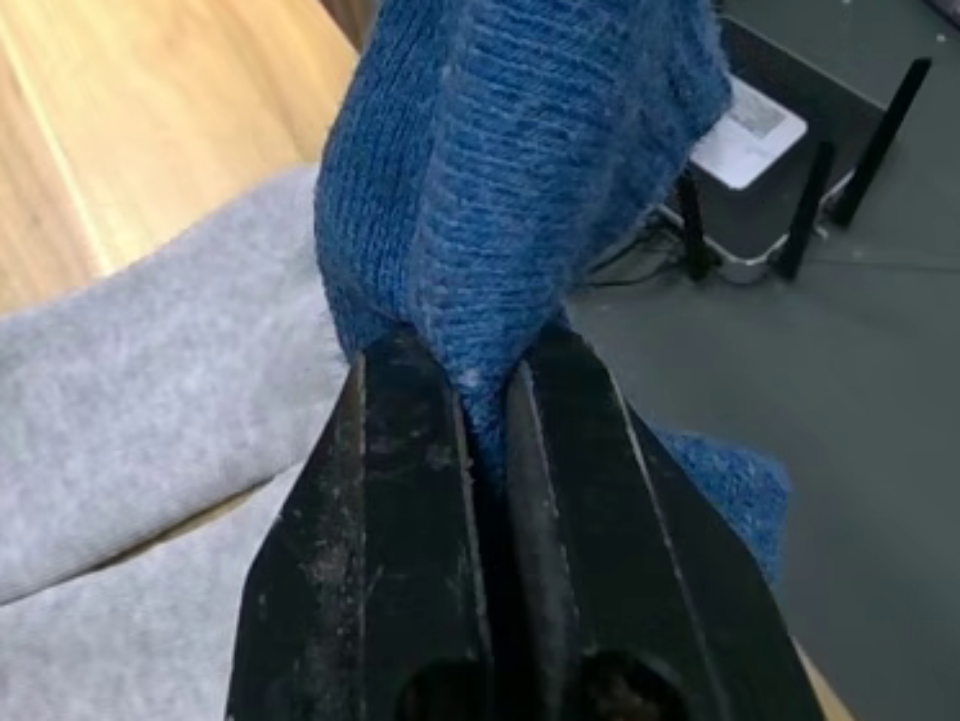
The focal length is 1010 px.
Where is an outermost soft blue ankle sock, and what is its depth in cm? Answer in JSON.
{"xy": [539, 83], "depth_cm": 8.2}
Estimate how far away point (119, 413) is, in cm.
26.3
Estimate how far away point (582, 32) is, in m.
0.081
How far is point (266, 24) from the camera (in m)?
0.342
